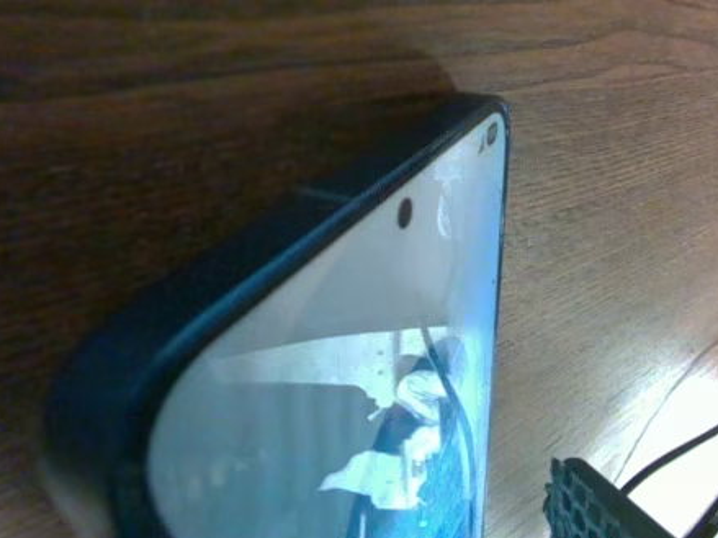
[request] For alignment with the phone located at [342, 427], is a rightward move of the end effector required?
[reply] Nope.
